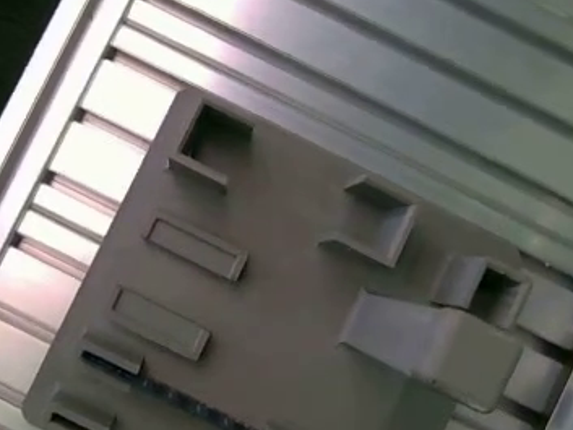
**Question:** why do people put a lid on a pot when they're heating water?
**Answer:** it keeps the heat in so the water boils faster.

**Question:** Please report the distance between the lens and the flat grey moulded parts fixture at x=292, y=255. Use cm. Return JSON.
**Answer:** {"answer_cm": 36.3}

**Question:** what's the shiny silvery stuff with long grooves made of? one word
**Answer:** metal

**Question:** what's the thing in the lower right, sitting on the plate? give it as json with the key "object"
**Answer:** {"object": "grey blocky part"}

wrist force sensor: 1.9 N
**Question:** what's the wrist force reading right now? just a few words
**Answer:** 1.9 N

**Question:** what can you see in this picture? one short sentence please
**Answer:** a grey plate with raised holders and a grey blocky part on it, lying on a ridged metal surface.

